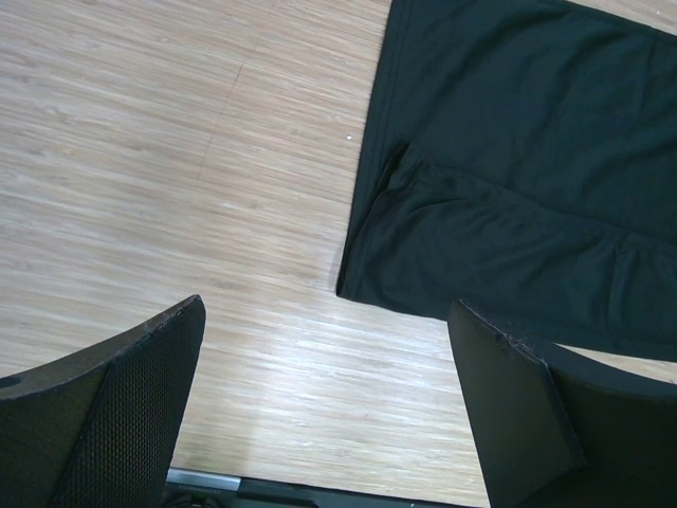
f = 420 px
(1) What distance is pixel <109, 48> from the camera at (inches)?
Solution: 12.7 inches.
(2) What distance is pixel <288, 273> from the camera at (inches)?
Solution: 13.7 inches.
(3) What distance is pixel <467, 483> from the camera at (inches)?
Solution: 14.9 inches.
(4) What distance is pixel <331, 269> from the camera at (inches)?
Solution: 13.9 inches.
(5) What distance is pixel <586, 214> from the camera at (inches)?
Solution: 15.5 inches.
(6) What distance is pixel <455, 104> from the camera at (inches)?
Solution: 14.6 inches.
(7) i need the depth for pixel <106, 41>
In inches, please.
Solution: 12.6 inches.
